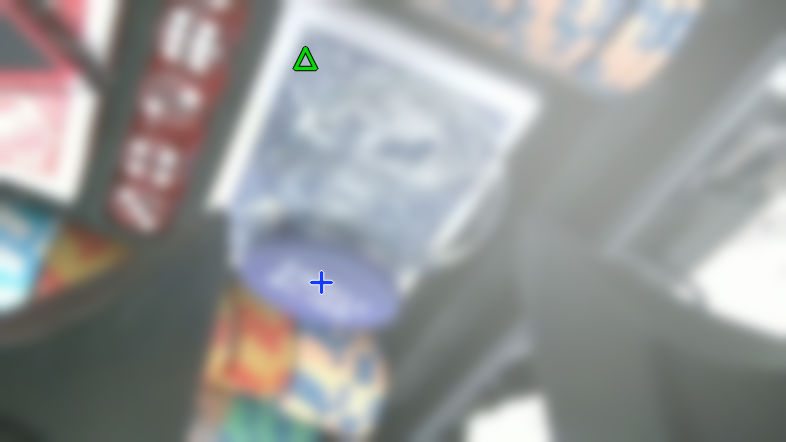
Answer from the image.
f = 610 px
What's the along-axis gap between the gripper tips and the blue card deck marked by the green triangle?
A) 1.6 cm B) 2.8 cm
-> B
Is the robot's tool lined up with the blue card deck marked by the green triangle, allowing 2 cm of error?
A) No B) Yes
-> A
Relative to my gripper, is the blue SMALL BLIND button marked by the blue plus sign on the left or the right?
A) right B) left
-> B
